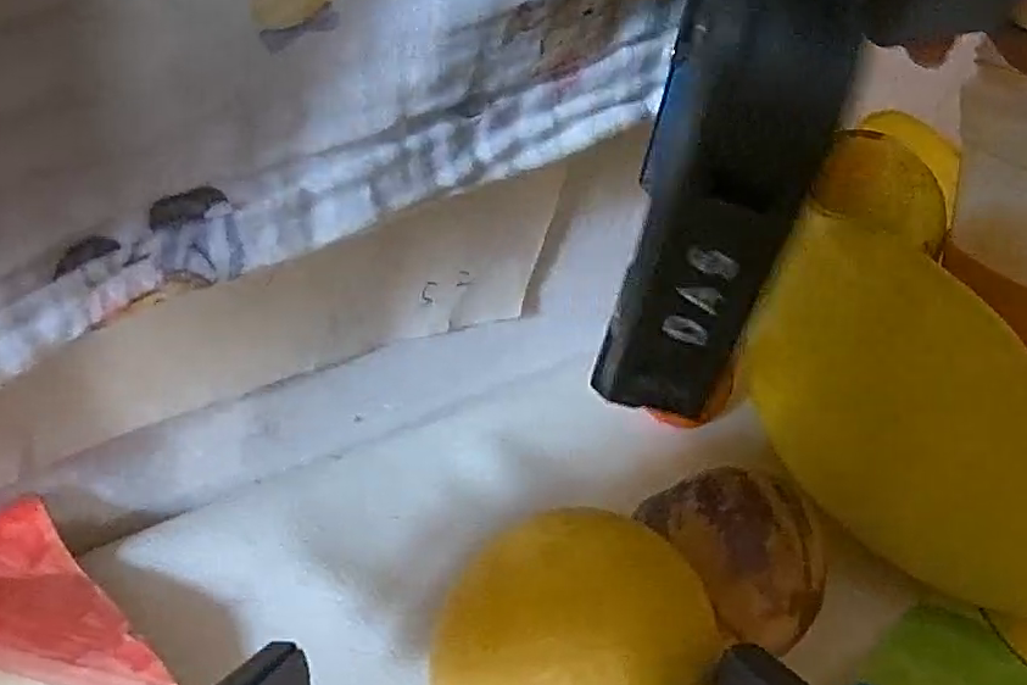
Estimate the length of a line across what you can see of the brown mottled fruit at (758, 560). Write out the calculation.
Actual span ≈ 4.5 cm
Endpoints: (690, 475), (811, 627)
Apparent span = √((811 - 690)² + (627 - 475)²) = 194 px
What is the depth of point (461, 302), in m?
0.26
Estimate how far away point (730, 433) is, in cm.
29.6
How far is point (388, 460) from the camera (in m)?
0.25
